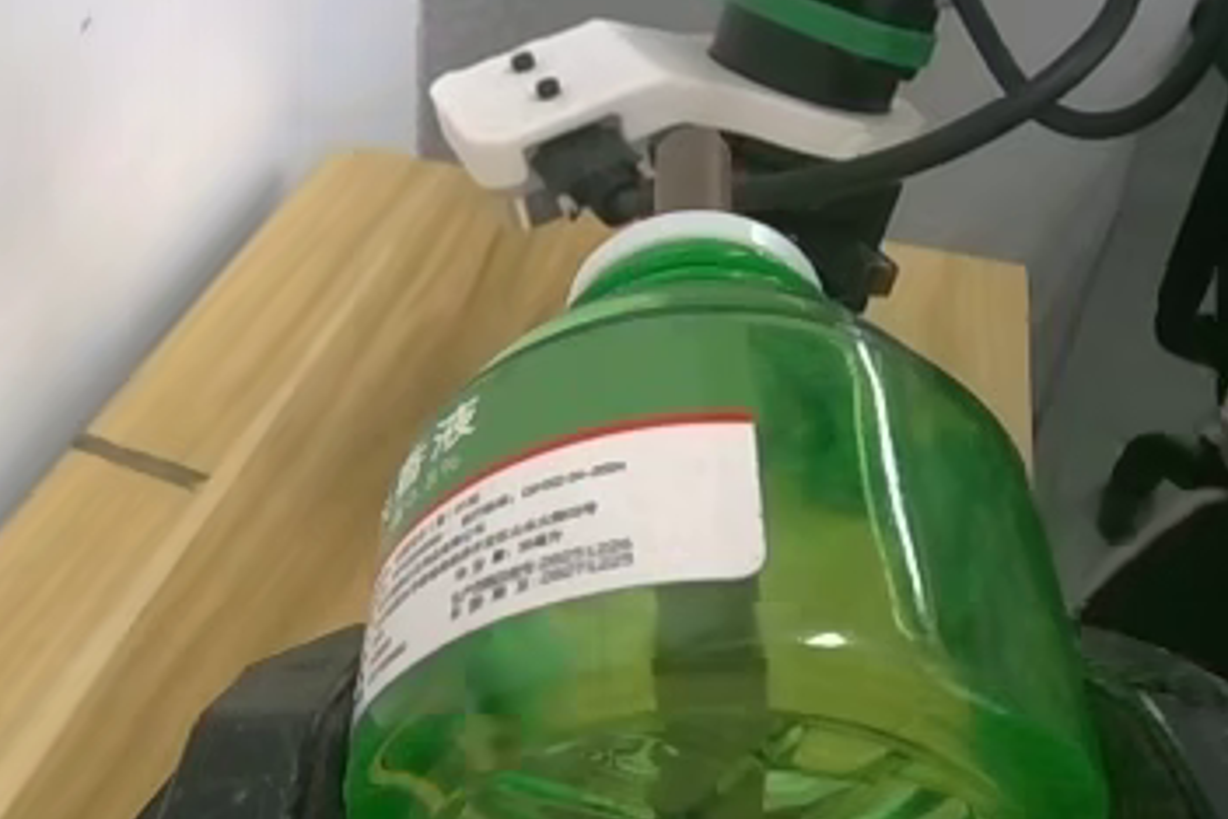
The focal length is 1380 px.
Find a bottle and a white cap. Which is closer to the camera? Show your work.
Bottle: pixel (596, 659), depth ≈ 6.6 cm
White cap: pixel (673, 229), depth ≈ 10.6 cm
Compare the depths: 6.6 < 10.6
Closer to the camera: bottle
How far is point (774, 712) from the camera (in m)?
0.067
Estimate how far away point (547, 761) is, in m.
0.071
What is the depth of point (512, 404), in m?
0.080
